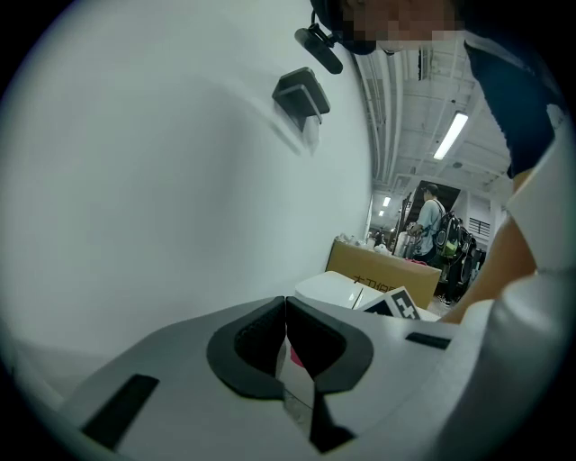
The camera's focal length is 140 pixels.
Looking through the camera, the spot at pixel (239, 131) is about 25 centimetres away.
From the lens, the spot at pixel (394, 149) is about 187 centimetres away.
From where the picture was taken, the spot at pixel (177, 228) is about 21 centimetres away.
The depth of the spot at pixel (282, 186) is 41 centimetres.
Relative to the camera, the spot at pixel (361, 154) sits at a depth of 137 centimetres.
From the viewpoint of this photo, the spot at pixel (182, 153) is 18 centimetres away.
